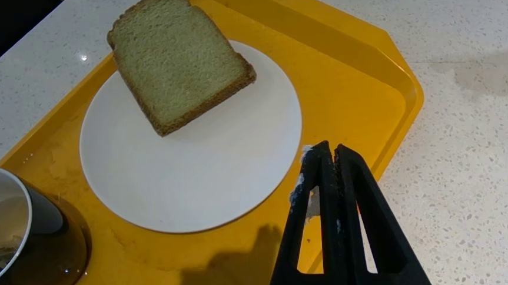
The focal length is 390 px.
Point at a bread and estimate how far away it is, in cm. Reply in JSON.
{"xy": [180, 64], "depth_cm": 35.6}
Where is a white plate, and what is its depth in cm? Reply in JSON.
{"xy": [180, 181], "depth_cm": 34.1}
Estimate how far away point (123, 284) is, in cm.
30.9
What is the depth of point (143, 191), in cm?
33.6
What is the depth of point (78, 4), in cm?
43.4
